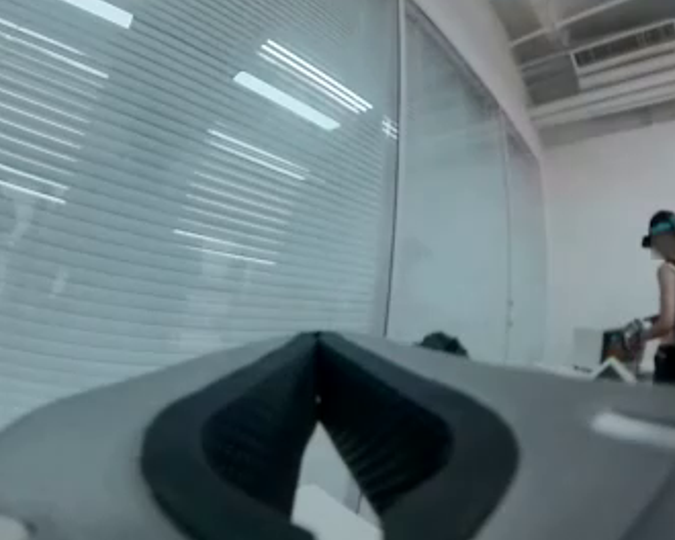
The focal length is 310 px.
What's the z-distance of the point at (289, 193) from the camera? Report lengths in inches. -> 30.4 inches
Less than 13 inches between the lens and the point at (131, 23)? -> no
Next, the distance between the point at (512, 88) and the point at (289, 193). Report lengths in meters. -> 2.778 meters
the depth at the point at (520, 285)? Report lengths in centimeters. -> 217.1 centimeters
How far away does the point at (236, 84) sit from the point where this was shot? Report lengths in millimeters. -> 637 millimeters
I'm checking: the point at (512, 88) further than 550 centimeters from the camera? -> no
